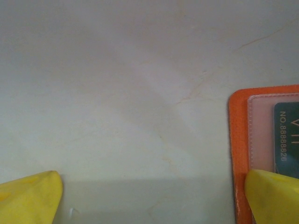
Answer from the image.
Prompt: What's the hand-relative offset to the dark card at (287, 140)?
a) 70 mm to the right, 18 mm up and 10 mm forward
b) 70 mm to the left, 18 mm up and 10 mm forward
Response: a

